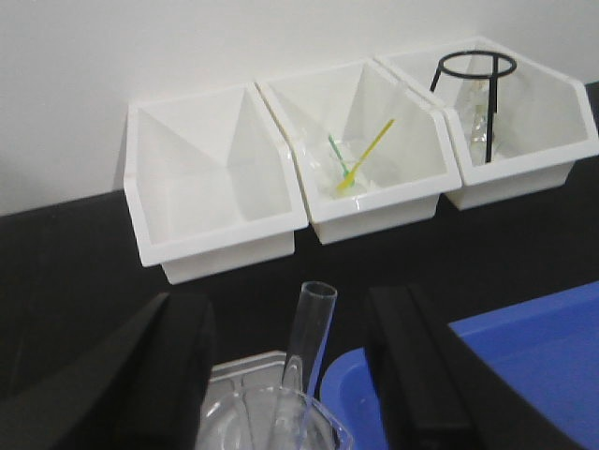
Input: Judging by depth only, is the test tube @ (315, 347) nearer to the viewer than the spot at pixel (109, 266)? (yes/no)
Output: Yes.
